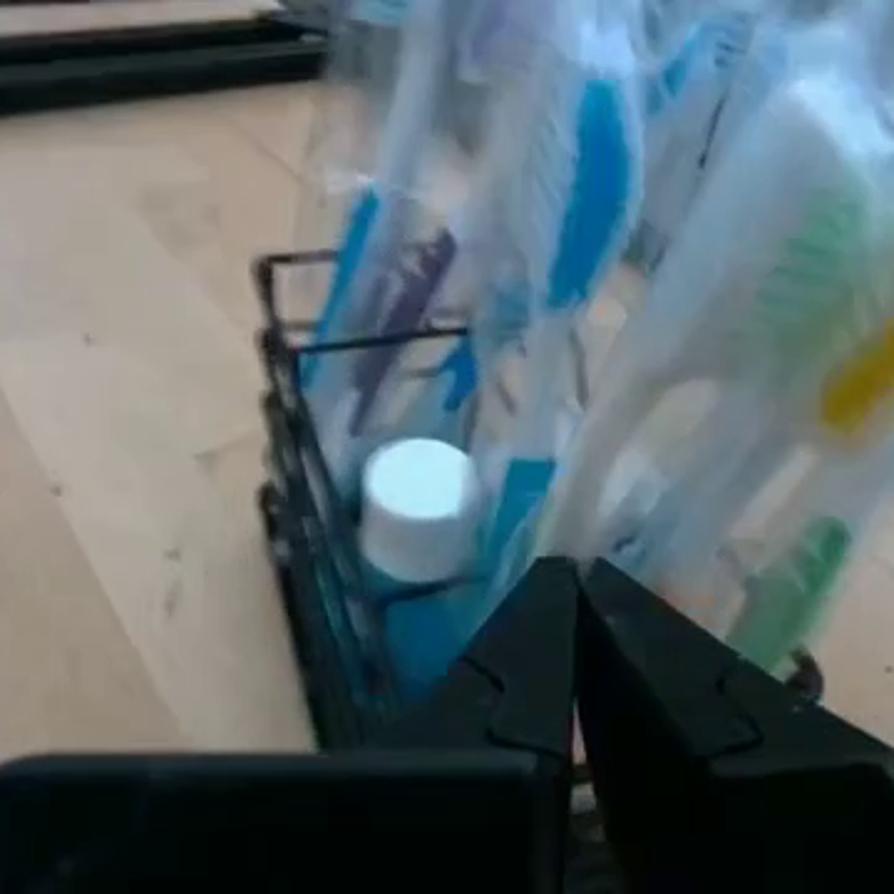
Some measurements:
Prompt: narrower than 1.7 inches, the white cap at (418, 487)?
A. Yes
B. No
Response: A. Yes

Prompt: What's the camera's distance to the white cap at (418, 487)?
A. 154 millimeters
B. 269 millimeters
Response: A. 154 millimeters

